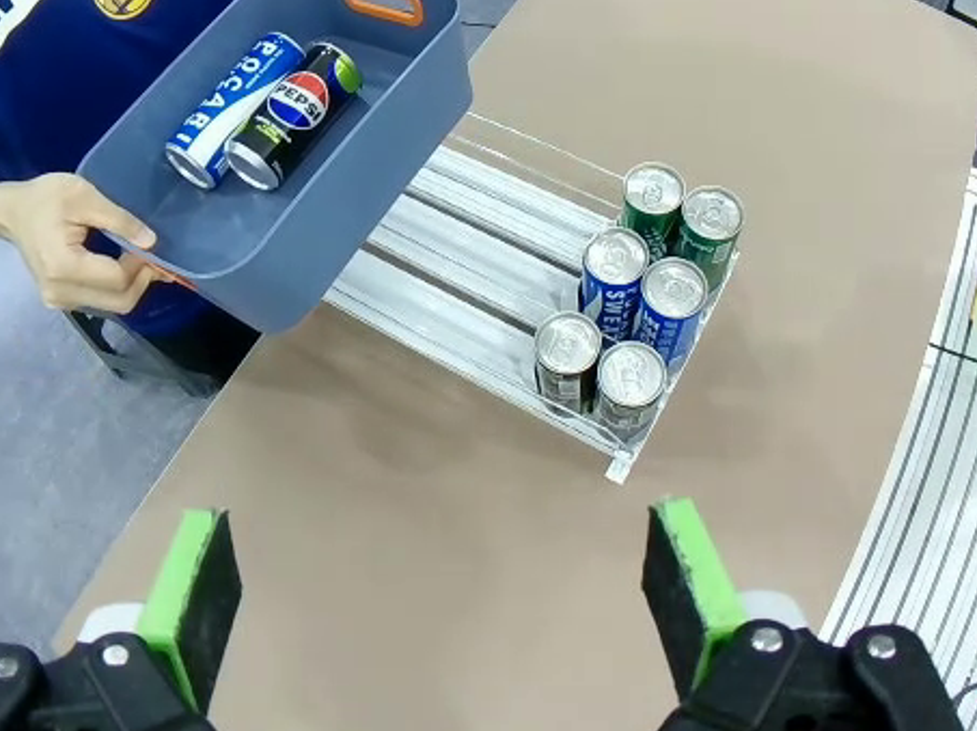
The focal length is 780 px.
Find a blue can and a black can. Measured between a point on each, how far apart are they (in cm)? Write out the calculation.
Blue can: at (197, 143), depth ≈ 55.9 cm
Black can: at (303, 104), depth ≈ 55.9 cm
Gap in the image plane ≈ 8.5 cm
Depth gap = 55.9 - 55.9 = 0.0 cm
Distance = sqrt(gap in the image plane^2 + depth gap^2) = sqrt(8.5^2 + 0.0^2) = 8.5 cm
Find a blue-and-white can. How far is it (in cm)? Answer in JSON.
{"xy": [671, 287], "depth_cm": 57.6}
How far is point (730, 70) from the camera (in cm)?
84.3
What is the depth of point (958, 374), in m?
0.760
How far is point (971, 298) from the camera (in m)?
0.805
